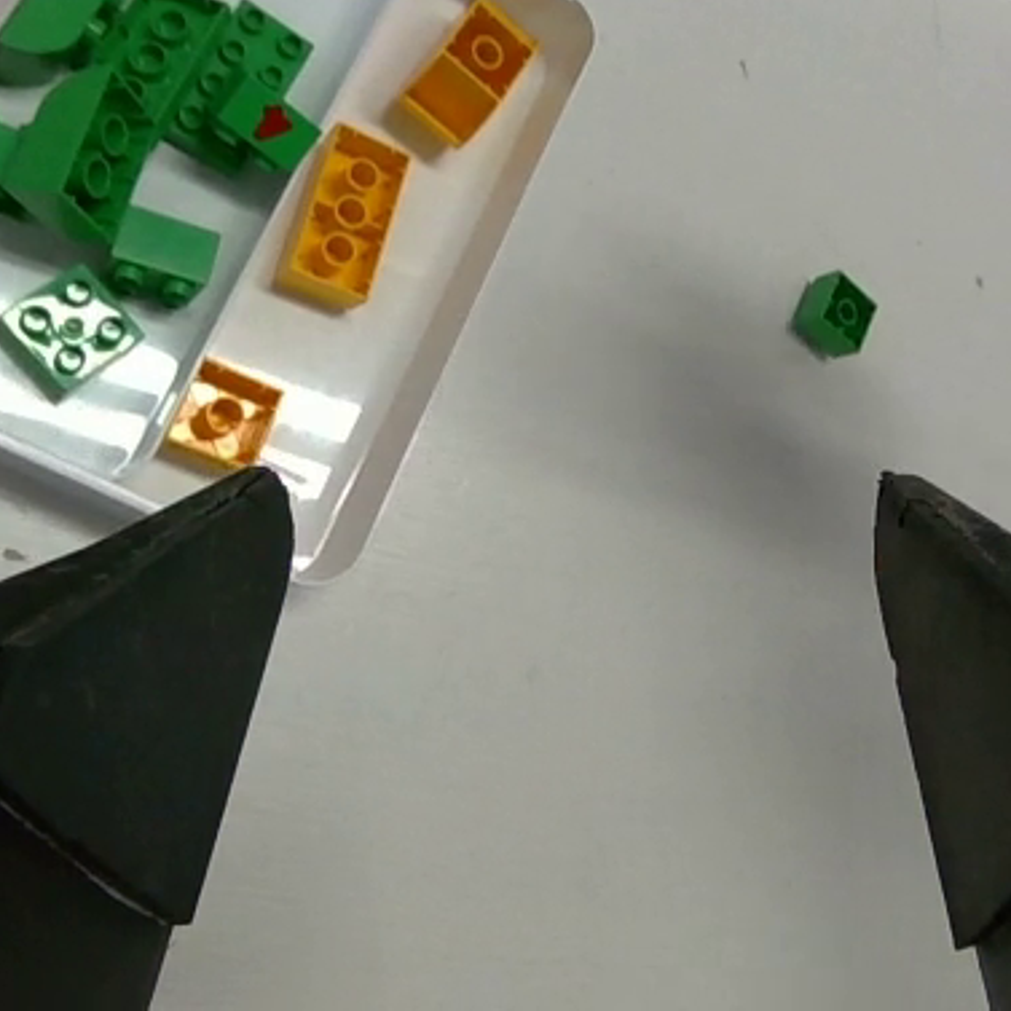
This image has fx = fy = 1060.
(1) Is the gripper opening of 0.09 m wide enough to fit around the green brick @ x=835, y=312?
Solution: Yes.
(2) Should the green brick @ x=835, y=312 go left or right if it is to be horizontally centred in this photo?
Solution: Left.
